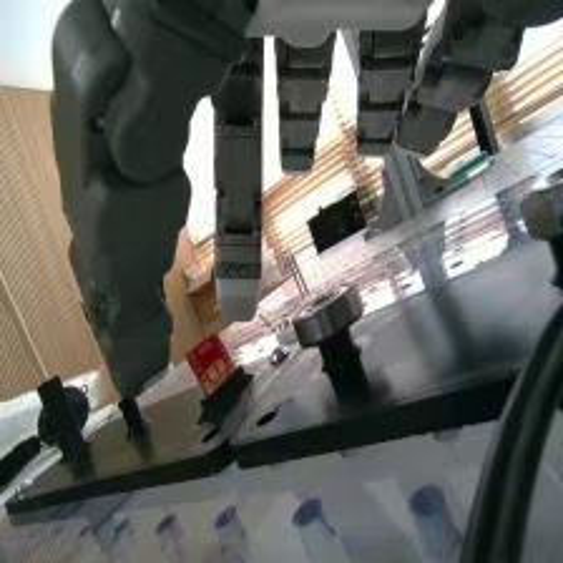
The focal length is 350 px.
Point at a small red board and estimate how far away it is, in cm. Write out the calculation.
Location: (209, 360)
Endpoints: (196, 373), (227, 355)
Size in pixels = sqrt((227 - 196)**2 + (373 - 355)**2) = 36 px
Real size ~ 1.5 cm
Distance = focal length * real size / size in pixels = 350 * 1.5 / 36 = 14.6 cm
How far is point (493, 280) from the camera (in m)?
0.106
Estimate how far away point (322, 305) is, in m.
0.111
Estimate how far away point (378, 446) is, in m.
0.079
